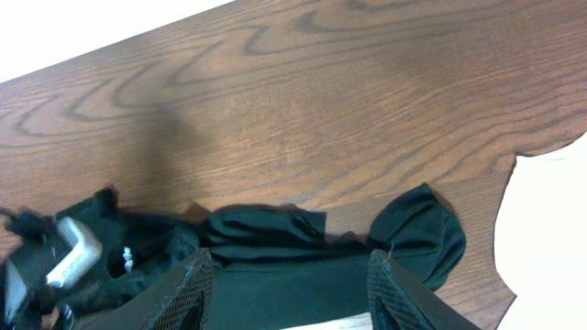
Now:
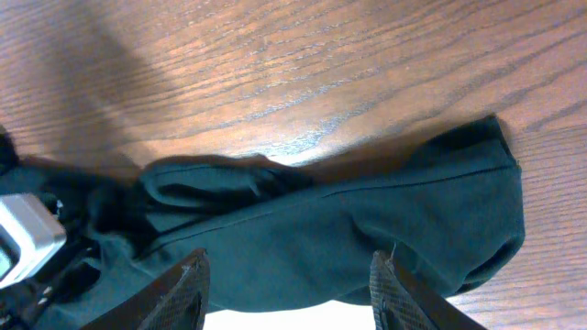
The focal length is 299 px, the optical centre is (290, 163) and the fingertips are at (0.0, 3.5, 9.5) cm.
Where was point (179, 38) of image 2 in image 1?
[236, 137]
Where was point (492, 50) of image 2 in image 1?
[403, 144]
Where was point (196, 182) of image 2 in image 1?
[248, 222]
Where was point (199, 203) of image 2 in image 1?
[249, 233]
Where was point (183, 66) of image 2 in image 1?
[236, 152]
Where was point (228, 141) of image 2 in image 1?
[260, 196]
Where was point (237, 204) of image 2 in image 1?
[275, 236]
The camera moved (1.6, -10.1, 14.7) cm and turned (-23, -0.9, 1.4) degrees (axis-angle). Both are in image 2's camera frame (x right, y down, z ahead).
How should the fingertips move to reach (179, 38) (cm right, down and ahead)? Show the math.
Same point in image 1: (236, 137)
Lens distortion: small
With the camera's turn undone = (236, 137) rotated by (23, 0.9, -1.4) degrees = (232, 6)
Disparity in x = 232 − 179 = 53 px
Pixels from centre = 232 − 290 = -58 px
Depth = (focal length × move right − pixels from centre × move ahead) ÷ disparity = (299 × 1.6 − (-58) × 14.7) ÷ 53 = (478.4 − (-852.6)) ÷ 53 = 1331 ÷ 53 = 25.1 cm
Right of the camera ≈ -9.5 cm
Down from the camera ≈ -10.6 cm
Offset = (right, down, depth) − fingertips = (-9.5, -10.6, 25.1) − (0.0, 3.5, 9.5) = (-9.5, -14.1, 15.6) cm
Is that point where the fingertips would close? no
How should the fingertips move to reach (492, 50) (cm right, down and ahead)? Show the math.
Same point in image 1: (403, 144)
Lens distortion: small
With the camera's turn undone = (403, 144) rotated by (23, 0.9, -1.4) degrees = (420, 9)
Disparity in x = 420 − 492 = -72 px
Pixels from centre = 420 − 290 = 130 px
Depth = (focal length × move right − pixels from centre × move ahead) ÷ disparity = (299 × 1.6 − 130 × 14.7) ÷ (-72) = (478.4 − 1911) ÷ (-72) = -1432.6 ÷ (-72) = 19.9 cm
Right of the camera ≈ 13.7 cm
Down from the camera ≈ -7.6 cm
Offset = (right, down, depth) − fingertips = (13.7, -7.6, 19.9) − (0.0, 3.5, 9.5) = (13.7, -11.1, 10.4) cm
Is that point where the fingertips would close? no
